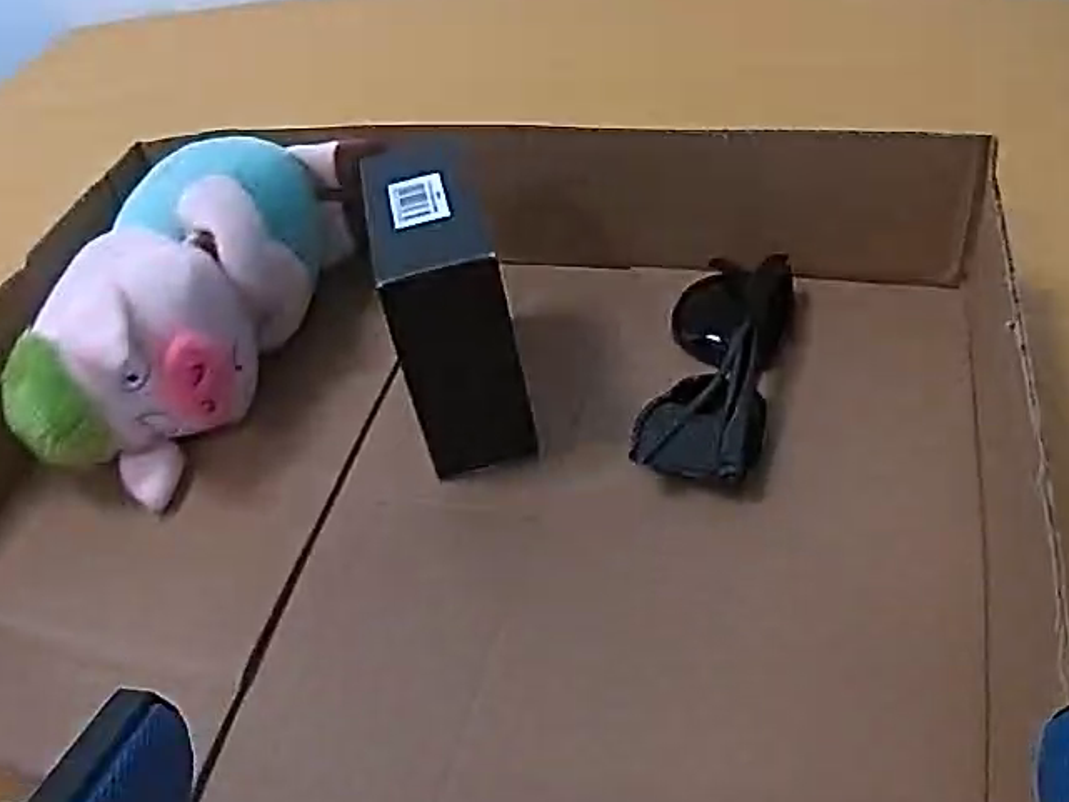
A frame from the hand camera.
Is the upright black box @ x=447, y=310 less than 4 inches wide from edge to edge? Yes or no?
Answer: Yes.
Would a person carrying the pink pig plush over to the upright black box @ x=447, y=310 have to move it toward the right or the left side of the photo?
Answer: Right.
